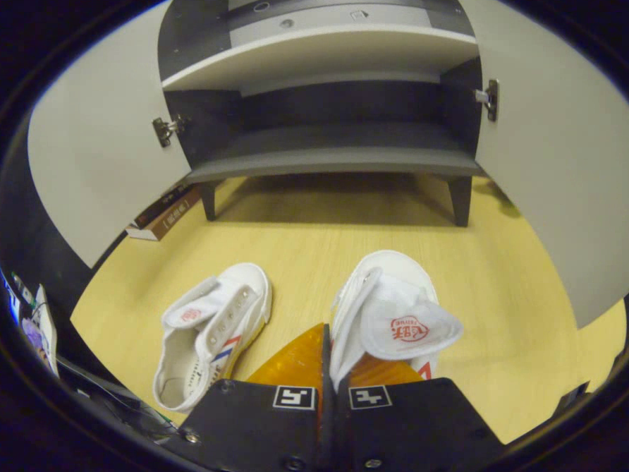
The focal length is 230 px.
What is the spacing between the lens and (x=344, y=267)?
30.3cm

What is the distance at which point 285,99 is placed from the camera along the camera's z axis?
0.45 meters

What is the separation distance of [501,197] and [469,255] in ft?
0.78

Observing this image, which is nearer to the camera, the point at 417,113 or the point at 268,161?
the point at 268,161

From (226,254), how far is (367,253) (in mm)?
231

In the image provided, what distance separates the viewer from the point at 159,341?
23.6 cm

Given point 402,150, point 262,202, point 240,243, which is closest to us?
point 402,150

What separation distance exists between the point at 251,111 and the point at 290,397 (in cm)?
61.9

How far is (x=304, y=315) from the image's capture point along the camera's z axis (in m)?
0.26

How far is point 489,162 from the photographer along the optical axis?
19.3 centimetres

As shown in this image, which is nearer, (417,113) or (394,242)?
(394,242)

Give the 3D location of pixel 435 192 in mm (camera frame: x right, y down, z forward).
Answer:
(246, -101, 406)

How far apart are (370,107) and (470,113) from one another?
0.861 feet

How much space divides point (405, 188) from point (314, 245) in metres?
0.24

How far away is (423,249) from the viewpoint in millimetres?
301

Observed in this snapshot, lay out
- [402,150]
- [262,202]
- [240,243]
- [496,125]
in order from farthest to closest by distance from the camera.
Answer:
1. [262,202]
2. [240,243]
3. [402,150]
4. [496,125]

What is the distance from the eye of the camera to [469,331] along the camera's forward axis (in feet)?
0.62

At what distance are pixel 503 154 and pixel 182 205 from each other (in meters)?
0.62

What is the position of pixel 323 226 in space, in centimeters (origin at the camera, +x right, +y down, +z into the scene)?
(1.5, -1.7, 37.7)

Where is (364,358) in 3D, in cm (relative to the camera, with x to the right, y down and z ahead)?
(2.5, 7.2, 9.9)

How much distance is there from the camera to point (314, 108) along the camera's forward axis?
0.46 metres

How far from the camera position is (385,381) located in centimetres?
7.7

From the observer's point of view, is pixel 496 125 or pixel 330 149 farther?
pixel 330 149
